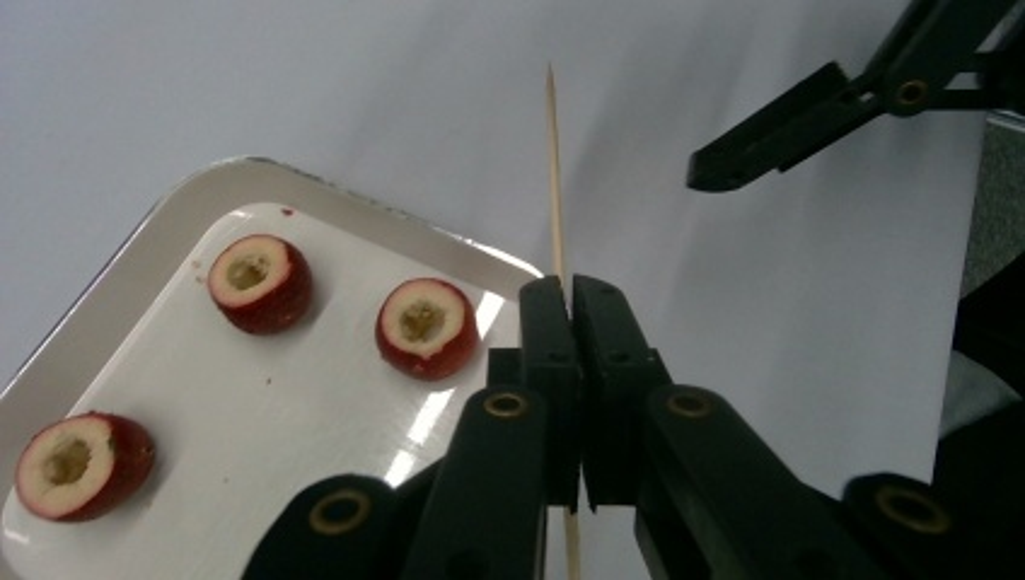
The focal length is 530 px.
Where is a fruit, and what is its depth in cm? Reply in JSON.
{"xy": [88, 457], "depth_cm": 14.7}
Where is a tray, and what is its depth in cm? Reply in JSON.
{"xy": [271, 412], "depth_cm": 16.4}
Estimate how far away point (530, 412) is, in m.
0.069
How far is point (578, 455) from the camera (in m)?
0.079
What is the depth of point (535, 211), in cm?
19.2
